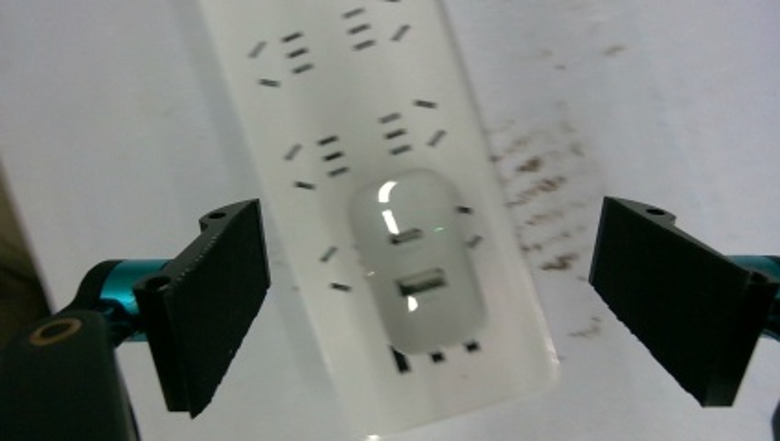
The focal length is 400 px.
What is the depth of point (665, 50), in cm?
17.1
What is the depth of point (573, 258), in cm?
17.7
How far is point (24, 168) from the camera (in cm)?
19.3
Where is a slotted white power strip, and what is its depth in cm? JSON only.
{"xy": [343, 70], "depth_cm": 15.2}
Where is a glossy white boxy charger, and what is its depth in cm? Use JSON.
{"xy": [412, 250], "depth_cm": 15.3}
